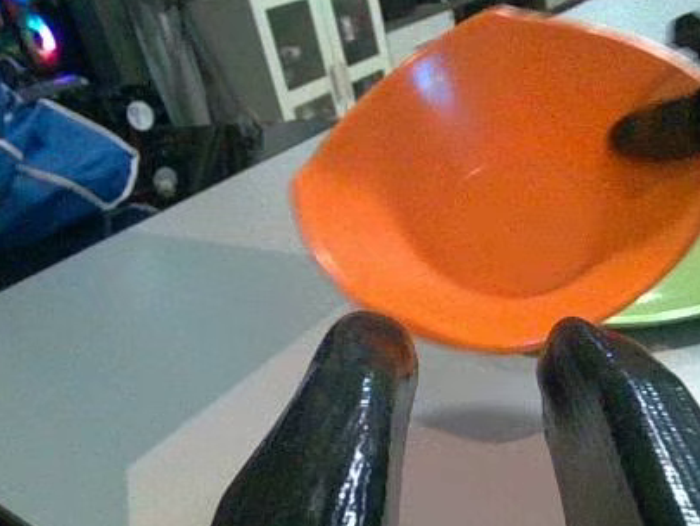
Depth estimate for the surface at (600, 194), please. 12.6 in
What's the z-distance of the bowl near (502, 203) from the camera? 13.5 in
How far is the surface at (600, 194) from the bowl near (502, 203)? 1.9 in
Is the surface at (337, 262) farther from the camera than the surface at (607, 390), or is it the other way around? the surface at (337, 262)
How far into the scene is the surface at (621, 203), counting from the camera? 12.2 in
